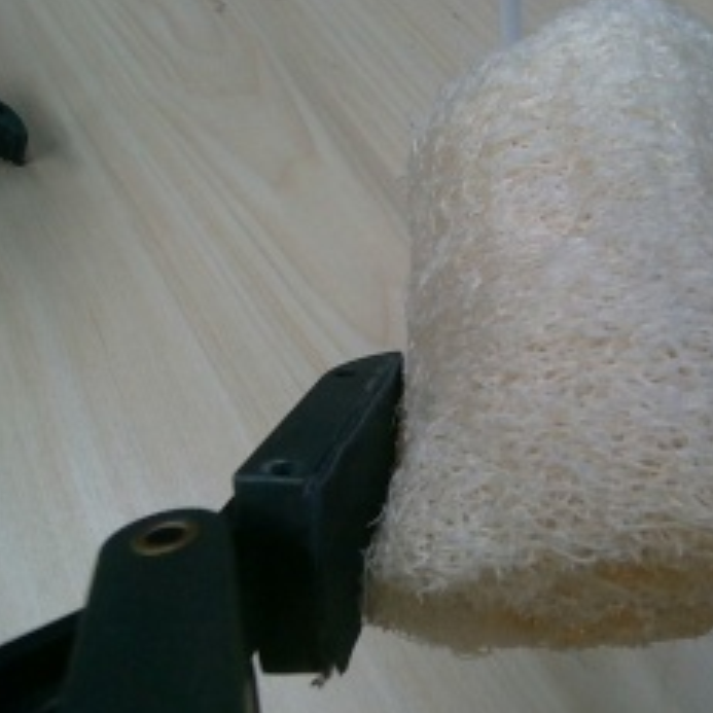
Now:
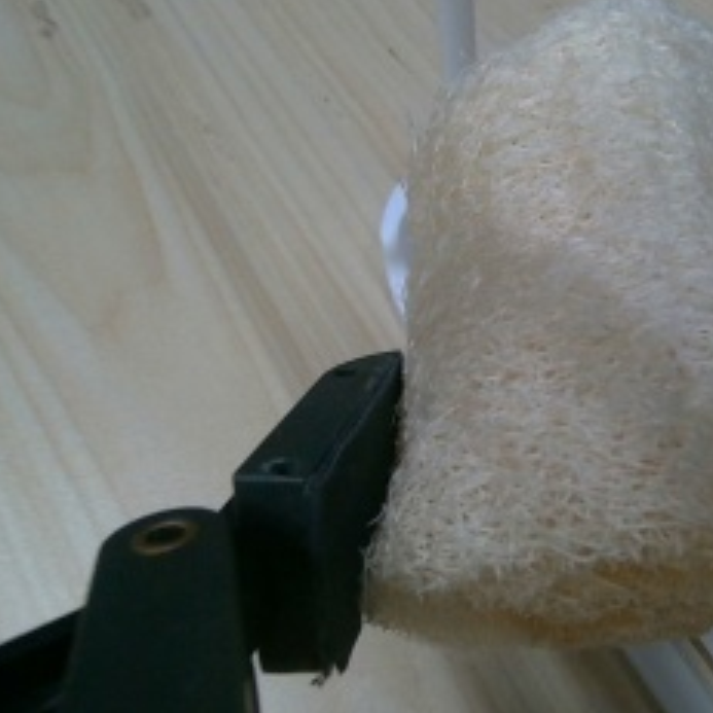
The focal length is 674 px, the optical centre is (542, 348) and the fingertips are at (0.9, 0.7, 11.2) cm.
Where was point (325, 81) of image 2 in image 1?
[410, 34]
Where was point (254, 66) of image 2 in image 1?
[361, 26]
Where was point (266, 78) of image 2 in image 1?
[370, 34]
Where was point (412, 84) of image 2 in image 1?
[470, 36]
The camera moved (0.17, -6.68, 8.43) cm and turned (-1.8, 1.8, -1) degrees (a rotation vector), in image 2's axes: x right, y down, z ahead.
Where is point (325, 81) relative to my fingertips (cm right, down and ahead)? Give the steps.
Match in image 1: (410, 34)
Lens distortion: small
With the camera's turn undone = (410, 34) rotated by (1.8, -1.8, 1) degrees = (391, 3)
Shift in y = 3 - 81 = -78 px
Pixels from centre = 3 - 348 = -345 px
Depth = (focal length * move down - pixels from centre * move ahead) / shift = (674 * (-6.68) - (-345) * 8.43) / (-78) = (-4502.32 - (-2908.35)) / (-78) = -1593.97 / (-78) = 20.4 cm
Right of the camera = (x - centre x) * depth / focal length = (325 - 542) * 20.4 / 674 = -6.6 cm
Down from the camera = (y - centre y) * depth / focal length = (81 - 348) * 20.4 / 674 = -8.1 cm
From the fingertips = (right, down, depth) - fingertips = (-6.6, -8.1, 20.4) - (0.9, 0.7, 11.2) = (-7.5, -8.8, 9.2) cm
Between the fingers? no
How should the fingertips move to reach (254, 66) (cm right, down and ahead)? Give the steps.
Match in image 1: (361, 26)
Lens distortion: small
With the camera's turn undone = (361, 26) rotated by (1.8, -1.8, 1) degrees = (341, -7)
Shift in x = 341 - 254 = 87 px
Pixels from centre = 341 - 542 = -201 px
Depth = (focal length * move right - pixels from centre * move ahead) / shift = (674 * 0.17 - (-201) * 8.43) / 87 = (114.58 - (-1694.43)) / 87 = 1809.01 / 87 = 20.8 cm
Right of the camera = (x - centre x) * depth / focal length = (254 - 542) * 20.8 / 674 = -8.9 cm
Down from the camera = (y - centre y) * depth / focal length = (66 - 348) * 20.8 / 674 = -8.7 cm
From the fingertips = (right, down, depth) - fingertips = (-8.9, -8.7, 20.8) - (0.9, 0.7, 11.2) = (-9.8, -9.4, 9.6) cm
Between the fingers? no
